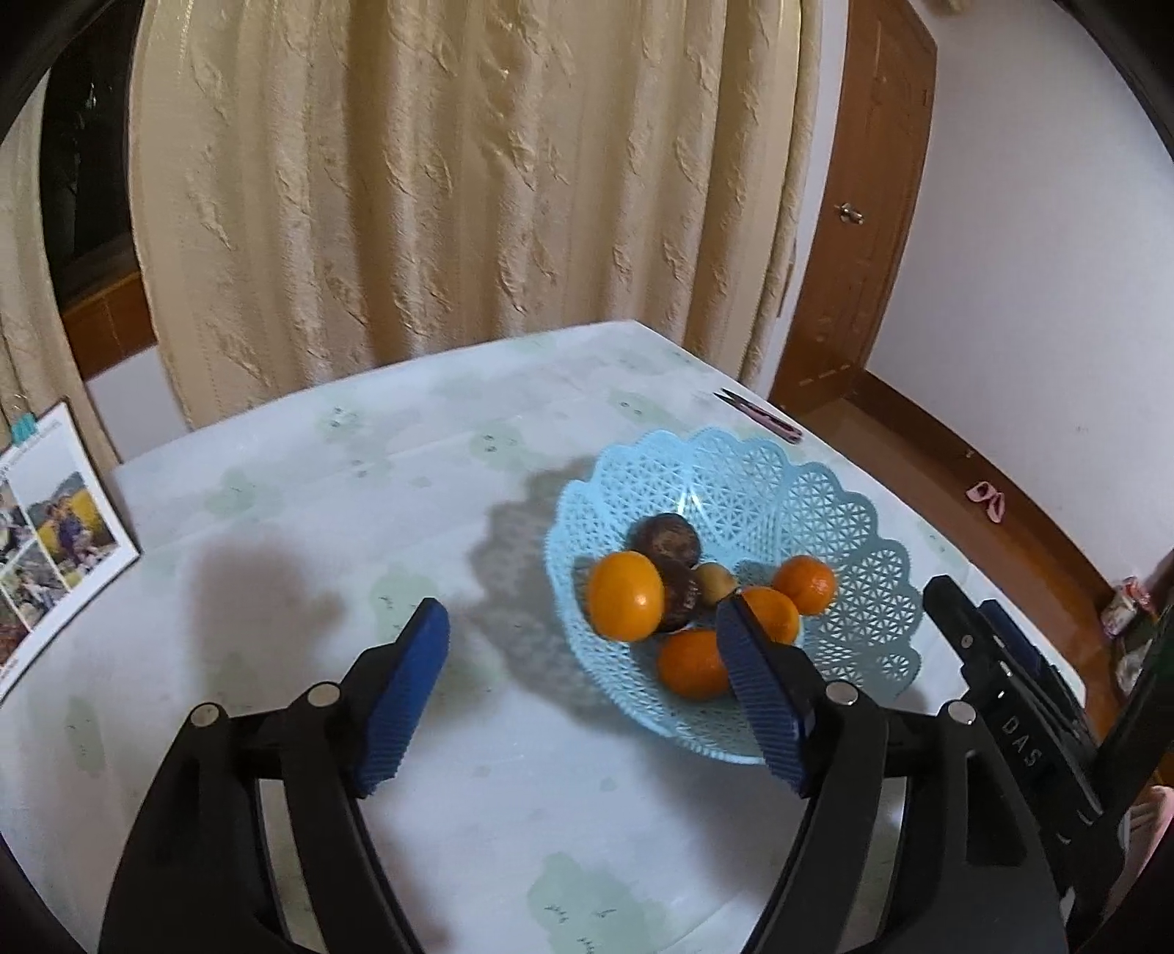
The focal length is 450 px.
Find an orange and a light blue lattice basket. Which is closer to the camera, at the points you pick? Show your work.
Orange: at (625, 591), depth ≈ 20.4 cm
Light blue lattice basket: at (756, 508), depth ≈ 29.9 cm
Comparison: 20.4 < 29.9
Answer: orange
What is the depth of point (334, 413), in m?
0.364
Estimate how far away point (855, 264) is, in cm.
142.3
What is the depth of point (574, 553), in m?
0.229
